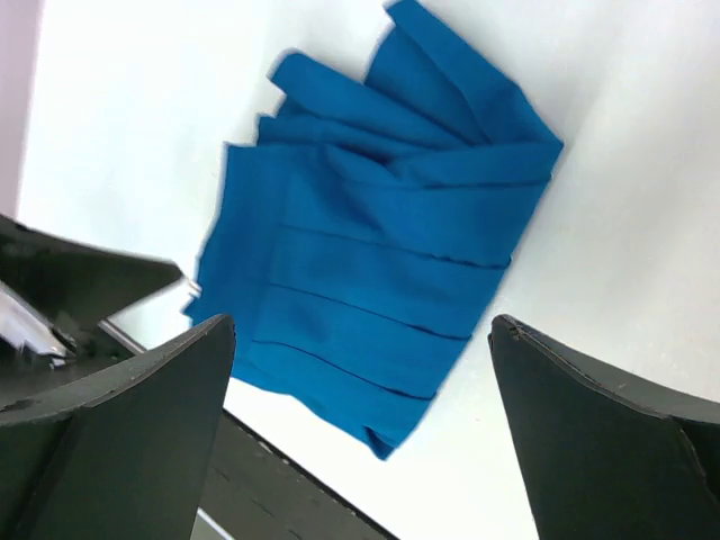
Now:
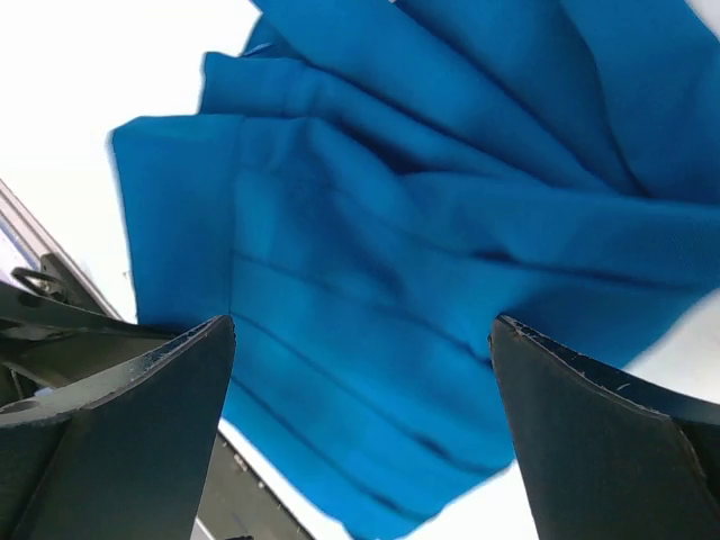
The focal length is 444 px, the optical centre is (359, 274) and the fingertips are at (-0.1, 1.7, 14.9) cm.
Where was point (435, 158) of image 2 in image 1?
[398, 152]
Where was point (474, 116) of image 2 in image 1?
[414, 131]
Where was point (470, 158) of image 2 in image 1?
[416, 149]
